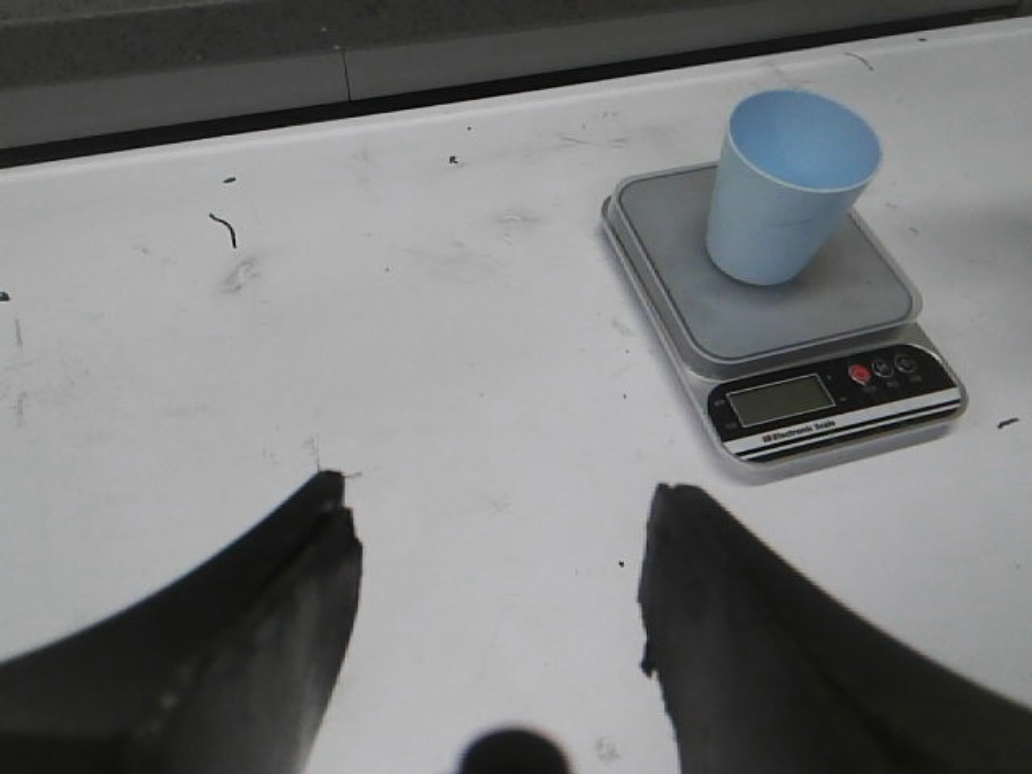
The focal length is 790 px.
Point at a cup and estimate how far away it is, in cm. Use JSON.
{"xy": [800, 153], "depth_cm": 42.6}
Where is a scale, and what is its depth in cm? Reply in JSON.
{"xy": [811, 371], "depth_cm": 42.7}
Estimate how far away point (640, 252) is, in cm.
45.4
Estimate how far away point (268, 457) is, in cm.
40.4
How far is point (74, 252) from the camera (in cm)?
47.6
